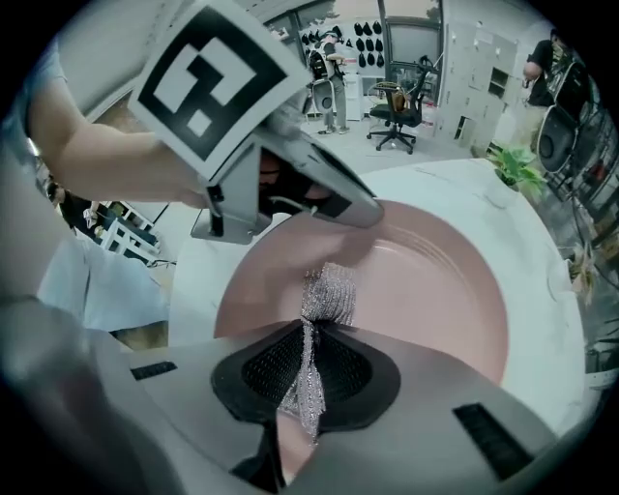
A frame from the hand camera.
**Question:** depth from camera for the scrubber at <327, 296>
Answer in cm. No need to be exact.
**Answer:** 11

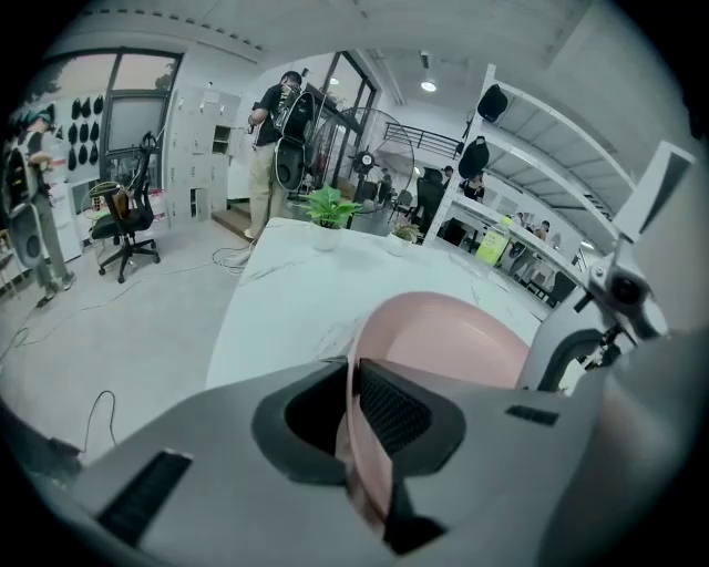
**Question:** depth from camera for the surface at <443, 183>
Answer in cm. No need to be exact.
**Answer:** 178

